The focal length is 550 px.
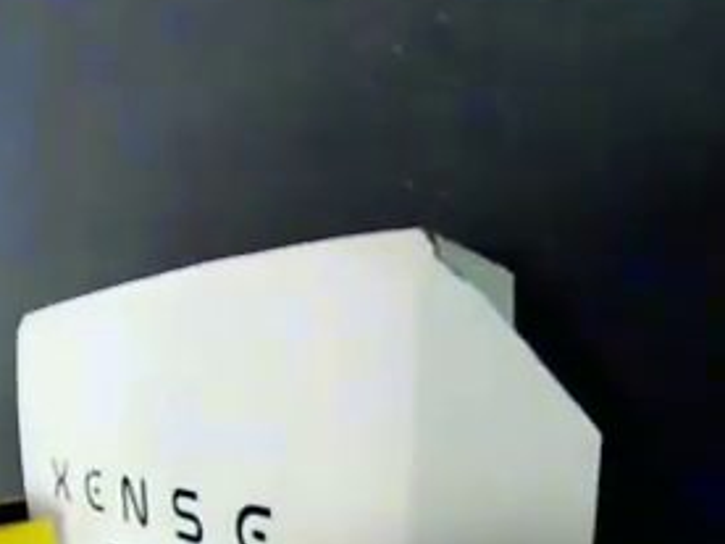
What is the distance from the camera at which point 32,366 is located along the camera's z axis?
0.203m

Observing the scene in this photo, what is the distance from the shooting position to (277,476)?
0.115 m

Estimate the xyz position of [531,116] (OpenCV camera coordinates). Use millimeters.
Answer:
(42, -42, 136)

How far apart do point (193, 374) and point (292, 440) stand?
0.126ft

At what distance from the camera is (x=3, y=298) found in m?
0.328

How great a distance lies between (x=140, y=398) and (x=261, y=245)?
2.51 inches

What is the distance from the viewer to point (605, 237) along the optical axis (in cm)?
12.3

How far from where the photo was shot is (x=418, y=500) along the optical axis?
0.313 ft

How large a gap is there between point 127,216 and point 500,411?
19.6cm

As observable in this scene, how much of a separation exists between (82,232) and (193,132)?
94mm

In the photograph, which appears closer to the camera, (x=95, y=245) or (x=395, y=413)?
(x=395, y=413)

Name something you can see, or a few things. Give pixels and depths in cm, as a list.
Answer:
- box [319, 434]: 10.9 cm

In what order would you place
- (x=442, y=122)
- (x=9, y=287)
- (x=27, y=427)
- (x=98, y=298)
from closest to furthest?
(x=442, y=122), (x=98, y=298), (x=27, y=427), (x=9, y=287)

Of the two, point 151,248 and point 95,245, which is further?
point 95,245

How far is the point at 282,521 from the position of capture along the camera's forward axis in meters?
0.112

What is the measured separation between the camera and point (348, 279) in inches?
4.37

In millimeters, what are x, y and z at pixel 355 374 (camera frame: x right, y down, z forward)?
(-1, 20, 107)

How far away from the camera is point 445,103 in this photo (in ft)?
0.495
